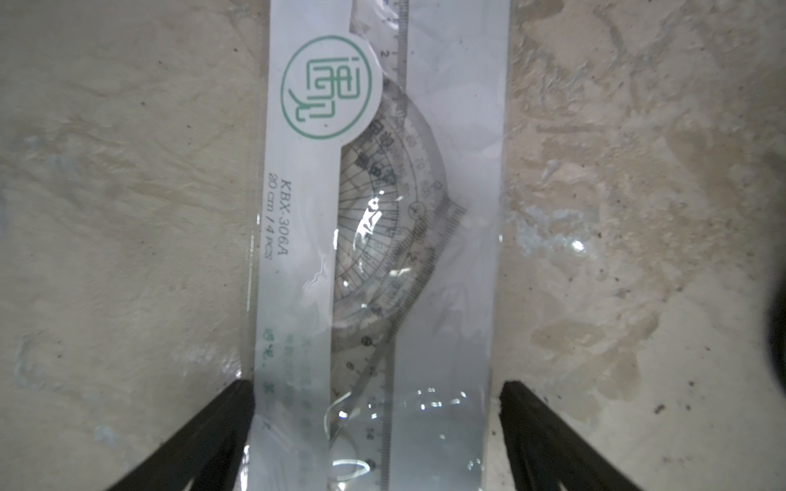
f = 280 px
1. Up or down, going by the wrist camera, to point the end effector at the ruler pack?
Up
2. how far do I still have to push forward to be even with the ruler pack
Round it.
Around 0.02 metres
